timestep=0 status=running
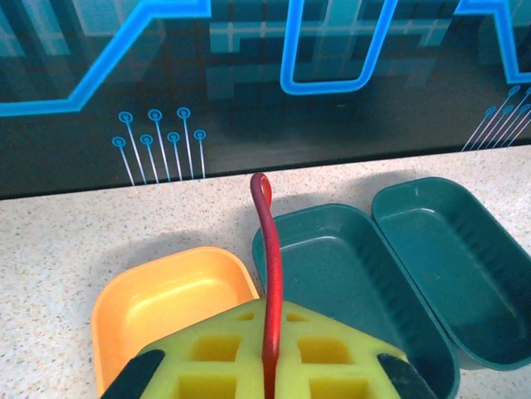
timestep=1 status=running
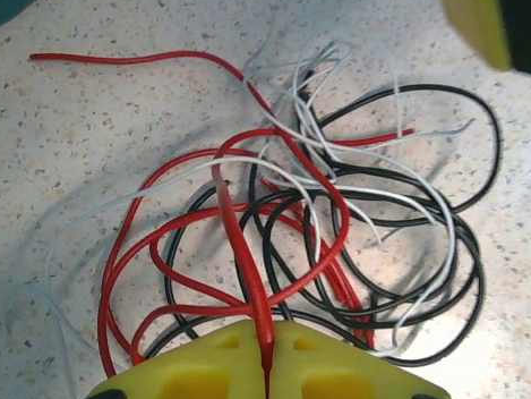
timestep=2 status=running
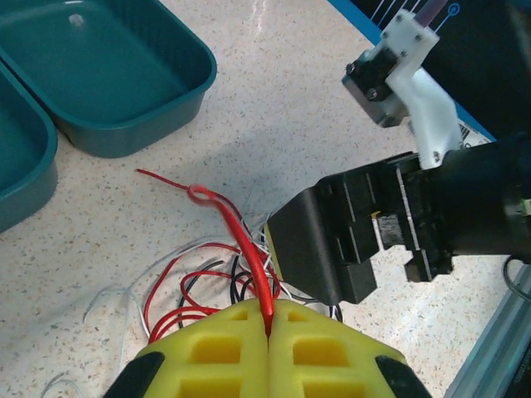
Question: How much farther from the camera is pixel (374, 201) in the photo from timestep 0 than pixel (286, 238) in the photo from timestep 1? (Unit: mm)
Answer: 224 mm

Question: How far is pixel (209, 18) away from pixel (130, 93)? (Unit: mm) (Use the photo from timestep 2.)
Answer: Approximately 190 mm

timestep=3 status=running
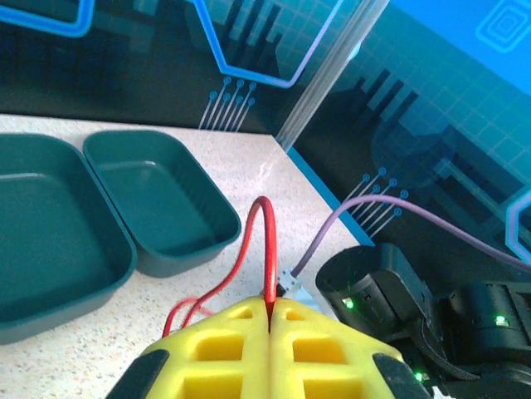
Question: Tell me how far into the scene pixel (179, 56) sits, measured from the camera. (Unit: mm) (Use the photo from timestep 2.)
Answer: Approximately 367 mm

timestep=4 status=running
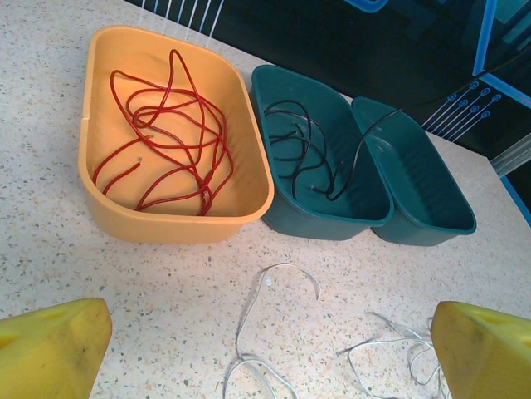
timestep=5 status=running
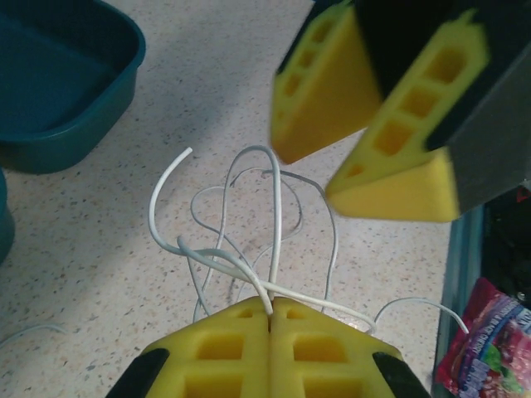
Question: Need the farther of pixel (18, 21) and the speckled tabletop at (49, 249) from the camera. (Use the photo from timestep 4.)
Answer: Pixel (18, 21)

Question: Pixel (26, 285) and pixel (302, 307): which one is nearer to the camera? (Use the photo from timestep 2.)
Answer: Pixel (302, 307)

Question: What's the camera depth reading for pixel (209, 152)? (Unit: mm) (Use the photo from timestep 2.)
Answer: Approximately 361 mm

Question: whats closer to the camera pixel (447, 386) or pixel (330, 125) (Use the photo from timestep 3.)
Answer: Pixel (447, 386)

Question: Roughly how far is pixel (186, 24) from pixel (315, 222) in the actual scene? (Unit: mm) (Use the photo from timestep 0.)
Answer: Approximately 284 mm

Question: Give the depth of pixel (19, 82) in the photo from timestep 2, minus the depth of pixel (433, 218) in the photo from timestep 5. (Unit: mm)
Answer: 166 mm

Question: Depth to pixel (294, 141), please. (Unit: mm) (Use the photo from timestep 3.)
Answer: Approximately 927 mm

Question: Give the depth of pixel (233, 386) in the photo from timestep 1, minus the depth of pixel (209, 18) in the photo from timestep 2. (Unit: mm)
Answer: -401 mm

